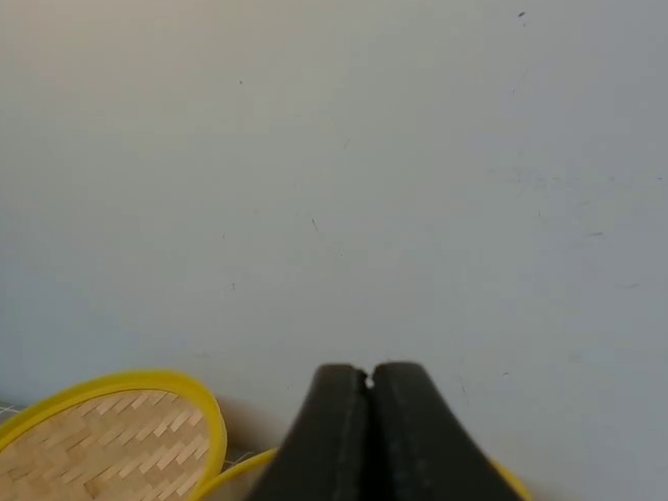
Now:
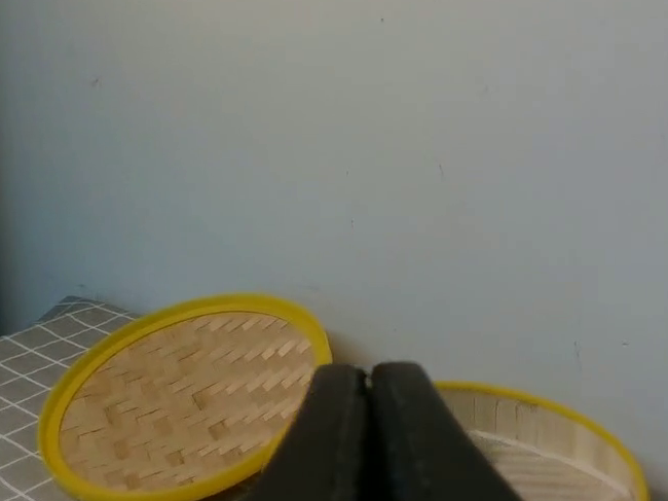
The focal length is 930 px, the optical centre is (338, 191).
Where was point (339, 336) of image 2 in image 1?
[231, 402]
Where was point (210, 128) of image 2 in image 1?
[79, 206]
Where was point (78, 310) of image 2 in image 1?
out of view
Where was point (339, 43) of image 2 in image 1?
[199, 111]
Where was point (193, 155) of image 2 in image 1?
[65, 236]
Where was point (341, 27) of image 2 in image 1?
[199, 95]
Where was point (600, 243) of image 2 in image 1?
[469, 279]
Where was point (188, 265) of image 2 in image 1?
[72, 349]
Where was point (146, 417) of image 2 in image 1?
out of view
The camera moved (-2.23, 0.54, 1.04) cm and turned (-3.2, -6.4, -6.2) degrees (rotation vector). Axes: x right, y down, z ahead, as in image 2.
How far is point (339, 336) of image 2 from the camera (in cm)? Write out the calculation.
In image 1: (231, 402)
Lens distortion: small
Without the rotation = (231, 402) rotated by (3.2, 6.4, 6.2) degrees = (317, 340)
Disparity in x = 317 - 339 = -22 px
Pixels from centre = 317 - 338 = -21 px
Depth = (focal length · move right - pixels from centre · move ahead) / disparity = (930 · (-2.23) - (-21) · 1.04) / (-22) = (-2073.9 - (-21.84)) / (-22) = -2052.06 / (-22) = 93.3 cm
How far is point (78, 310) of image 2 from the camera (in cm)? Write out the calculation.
In image 1: out of view, so can't triangulate
Depth by eye ≈ 117.8 cm
